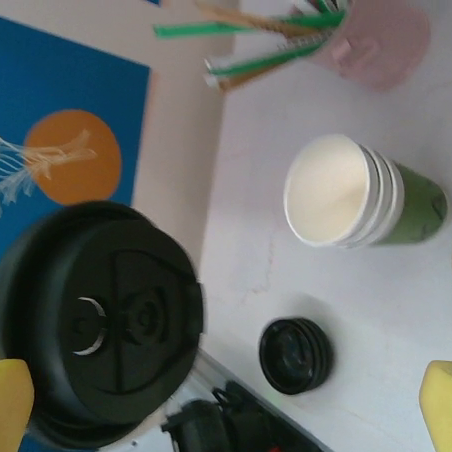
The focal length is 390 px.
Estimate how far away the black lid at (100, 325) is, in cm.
13.5
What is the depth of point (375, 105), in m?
0.447
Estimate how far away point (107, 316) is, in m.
0.130
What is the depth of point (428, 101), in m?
0.393
